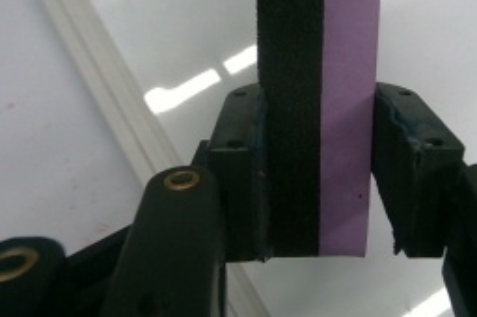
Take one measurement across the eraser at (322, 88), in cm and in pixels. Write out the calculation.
True size ≈ 2.8 cm
Endpoints: (263, 88), (373, 88)
Size in the image = 373 − 263 = 110 px
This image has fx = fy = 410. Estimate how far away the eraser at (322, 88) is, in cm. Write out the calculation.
Distance = focal length × true size / size in the image = 410 × 2.8 / 110 = 10.4 cm
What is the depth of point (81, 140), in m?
0.168
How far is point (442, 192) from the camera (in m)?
0.082
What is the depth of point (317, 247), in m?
0.117
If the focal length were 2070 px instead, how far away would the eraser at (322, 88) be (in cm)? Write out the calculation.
Distance = focal length × true size / size in the image = 2070 × 2.8 / 110 = 52.7 cm
